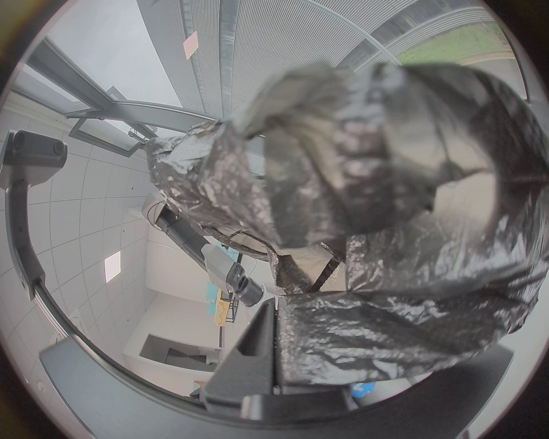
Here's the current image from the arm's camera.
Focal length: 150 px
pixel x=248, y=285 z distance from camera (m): 0.427
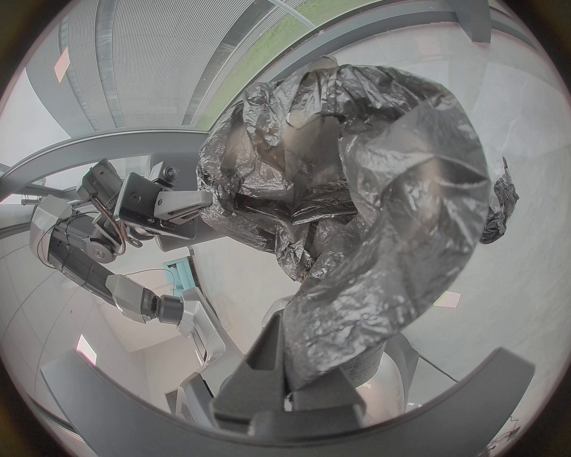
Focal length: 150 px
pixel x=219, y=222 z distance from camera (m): 0.136
